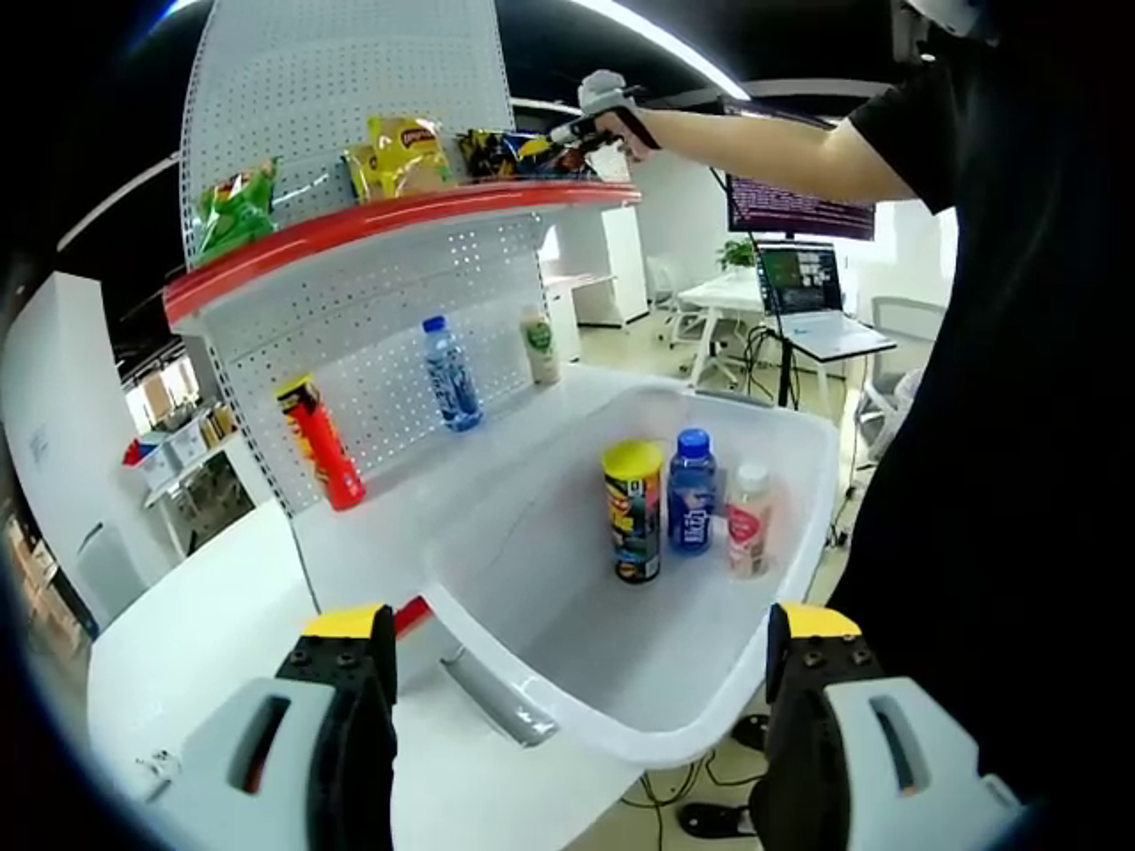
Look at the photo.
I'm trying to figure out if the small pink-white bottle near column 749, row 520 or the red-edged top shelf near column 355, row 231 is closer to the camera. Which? the red-edged top shelf
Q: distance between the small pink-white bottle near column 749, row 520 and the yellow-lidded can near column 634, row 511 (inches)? 5.8 inches
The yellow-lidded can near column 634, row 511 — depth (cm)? 42.8 centimeters
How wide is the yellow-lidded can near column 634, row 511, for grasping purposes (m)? 0.065 meters
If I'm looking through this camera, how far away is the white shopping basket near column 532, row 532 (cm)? 42.4 centimeters
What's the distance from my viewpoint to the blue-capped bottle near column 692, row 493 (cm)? 45.4 centimeters
